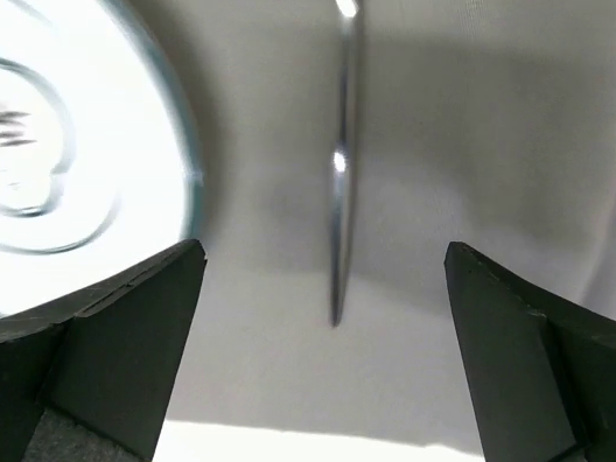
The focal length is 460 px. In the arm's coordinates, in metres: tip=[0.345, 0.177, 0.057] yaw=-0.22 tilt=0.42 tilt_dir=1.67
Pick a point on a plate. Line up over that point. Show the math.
Plate: pixel (51, 149)
Spot straight below the gripper: (336, 207)
Error right in the picture ~ -0.111 m
Error up in the picture ~ 0.019 m
Picture right, in the arm's axes = (cos(yaw), sin(yaw)) = (cos(-0.22), sin(-0.22)) = (0.976, -0.218)
Picture up, in the arm's axes = (-sin(yaw), cos(yaw)) = (0.218, 0.976)
Move = error right * picture right + error up * picture up = -0.111 * (0.976, -0.218) + 0.019 * (0.218, 0.976) = (-0.104, 0.043) m
Target = tip + move = (0.345, 0.177) + (-0.104, 0.043) = (0.241, 0.220) m
Length of the move = sqrt((-0.104)**2 + 0.043**2) = 0.113 m
Lined up before the move (within 0.02 m)? 0.113 >= 0.02, so no
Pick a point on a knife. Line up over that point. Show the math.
Knife: pixel (341, 219)
Spot straight below the gripper: (336, 207)
Error right in the picture ~ 0.001 m
Error up in the picture ~ -0.005 m
Picture right, in the arm's axes = (cos(yaw), sin(yaw)) = (cos(-0.22), sin(-0.22)) = (0.976, -0.218)
Picture up, in the arm's axes = (-sin(yaw), cos(yaw)) = (0.218, 0.976)
Move = error right * picture right + error up * picture up = 0.001 * (0.976, -0.218) + (-0.005) * (0.218, 0.976) = (0.000, -0.005) m
Target = tip + move = (0.345, 0.177) + (0.000, -0.005) = (0.345, 0.172) m
Length of the move = sqrt(0.000**2 + (-0.005)**2) = 0.005 m
Lined up before the move (within 0.02 m)? 0.005 < 0.02, so yes
